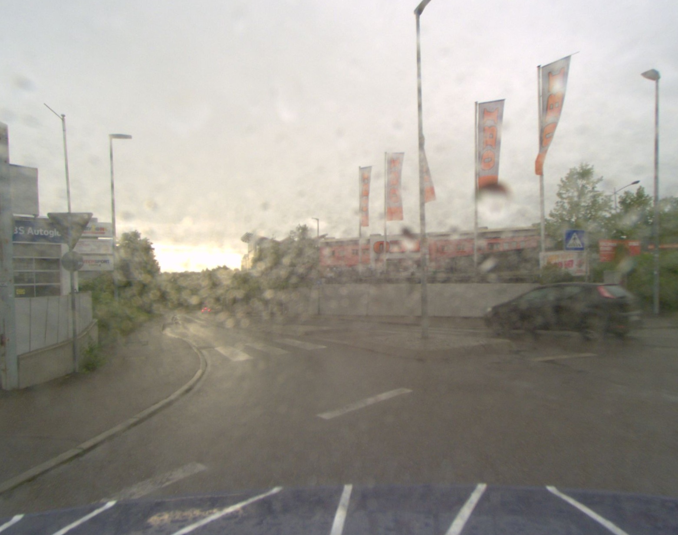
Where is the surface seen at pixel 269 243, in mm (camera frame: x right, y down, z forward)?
(-10252, -3472, 59403)

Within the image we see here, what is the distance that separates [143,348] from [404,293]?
1422 cm

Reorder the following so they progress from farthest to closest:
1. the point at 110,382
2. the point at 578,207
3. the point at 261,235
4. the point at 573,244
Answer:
the point at 261,235
the point at 578,207
the point at 573,244
the point at 110,382

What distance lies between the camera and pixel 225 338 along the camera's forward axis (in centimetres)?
1771

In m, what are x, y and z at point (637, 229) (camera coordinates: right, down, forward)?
(29.75, -3.80, 38.74)

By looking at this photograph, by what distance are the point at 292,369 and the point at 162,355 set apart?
19.0 ft

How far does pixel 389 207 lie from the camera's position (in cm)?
2634

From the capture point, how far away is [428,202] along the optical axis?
2266cm

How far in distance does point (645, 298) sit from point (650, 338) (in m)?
1.83

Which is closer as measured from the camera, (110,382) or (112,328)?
(110,382)

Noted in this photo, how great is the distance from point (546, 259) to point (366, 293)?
13443mm

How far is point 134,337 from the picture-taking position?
2051 centimetres

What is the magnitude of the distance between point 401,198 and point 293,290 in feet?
59.9

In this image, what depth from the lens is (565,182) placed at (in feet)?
116

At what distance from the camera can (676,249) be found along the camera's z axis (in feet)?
60.1

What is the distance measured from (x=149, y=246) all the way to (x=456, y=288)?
6068 cm

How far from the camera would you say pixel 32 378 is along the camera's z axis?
6.45 m

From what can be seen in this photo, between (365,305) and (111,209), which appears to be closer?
(111,209)

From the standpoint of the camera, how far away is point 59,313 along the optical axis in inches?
304

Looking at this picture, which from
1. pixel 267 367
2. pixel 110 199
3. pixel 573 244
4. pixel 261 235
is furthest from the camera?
pixel 261 235

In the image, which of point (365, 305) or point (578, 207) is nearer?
point (365, 305)

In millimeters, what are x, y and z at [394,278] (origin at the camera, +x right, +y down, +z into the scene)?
(3618, 717, 25712)

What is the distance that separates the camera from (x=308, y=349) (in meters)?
11.4
